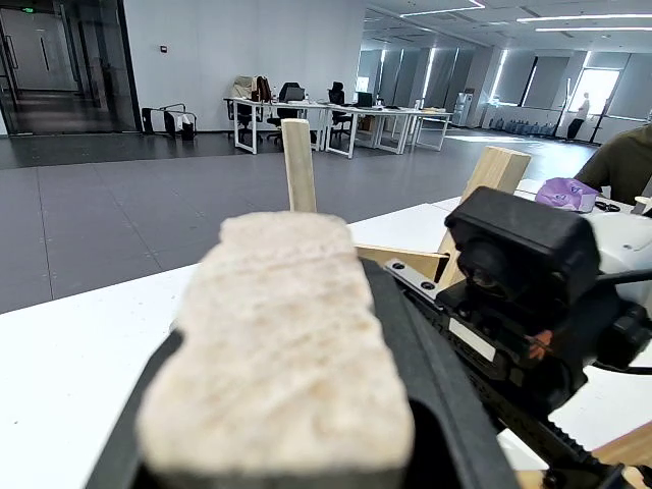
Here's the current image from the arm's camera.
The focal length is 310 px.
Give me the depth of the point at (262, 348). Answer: ~6.1 cm.
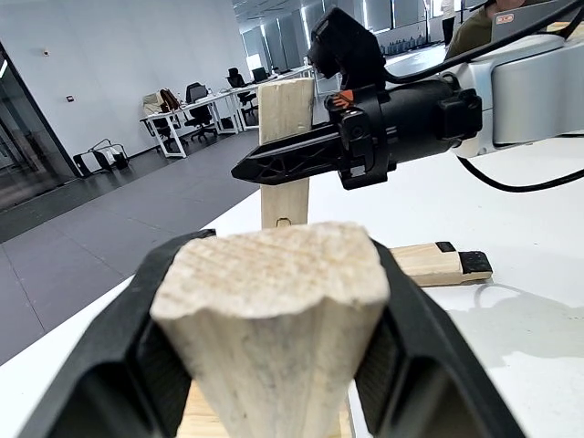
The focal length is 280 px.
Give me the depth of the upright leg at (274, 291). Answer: ~5.7 cm.
